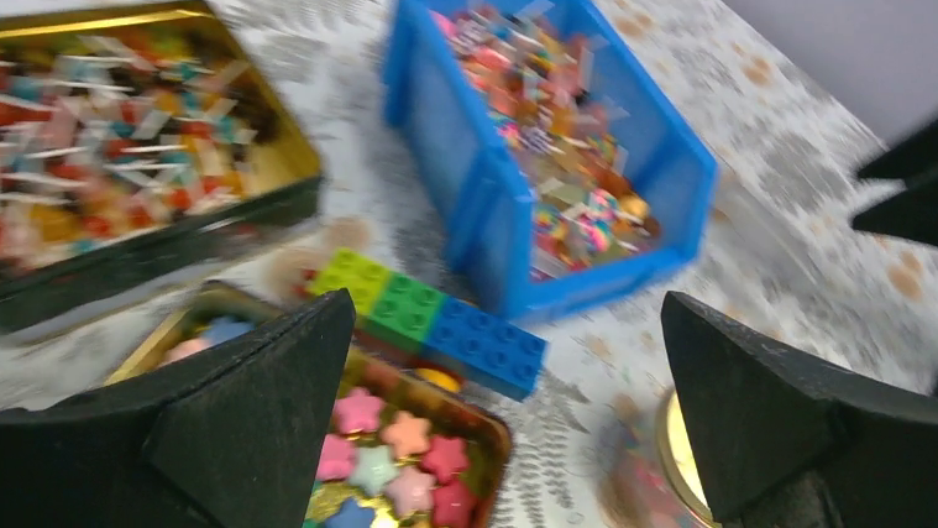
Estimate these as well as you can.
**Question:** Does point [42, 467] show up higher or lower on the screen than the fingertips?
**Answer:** lower

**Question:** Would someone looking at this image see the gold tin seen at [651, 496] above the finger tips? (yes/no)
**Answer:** no

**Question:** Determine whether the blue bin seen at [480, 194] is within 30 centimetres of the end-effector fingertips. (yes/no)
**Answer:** yes

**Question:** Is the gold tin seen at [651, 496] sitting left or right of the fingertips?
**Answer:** right

